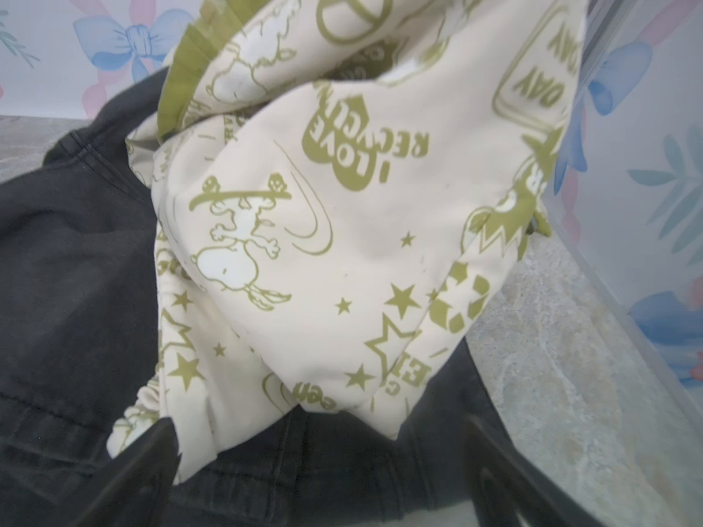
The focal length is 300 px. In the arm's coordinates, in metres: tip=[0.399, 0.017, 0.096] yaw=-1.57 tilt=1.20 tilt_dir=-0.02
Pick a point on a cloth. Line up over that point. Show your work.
Cloth: pixel (346, 206)
Going straight down, the gripper lands at: (308, 476)
Error right in the image ≈ 0.012 m
Error up in the image ≈ 0.079 m
Image right, in the arm's axes = (cos(yaw), sin(yaw)) = (cos(-1.57), sin(-1.57)) = (0.001, -1.000)
Image up, in the arm's axes = (-sin(yaw), cos(yaw)) = (1.000, 0.001)
Move = error right * image right + error up * image up = 0.012 * (0.001, -1.000) + 0.079 * (1.000, 0.001) = (0.079, -0.012) m
Target = tip + move = (0.399, 0.017) + (0.079, -0.012) = (0.478, 0.005) m
Distance to move = sqrt(0.079^2 + (-0.012)^2) = 0.080 m
Lined up before the move (within 0.02 m)? 0.080 >= 0.02, so no
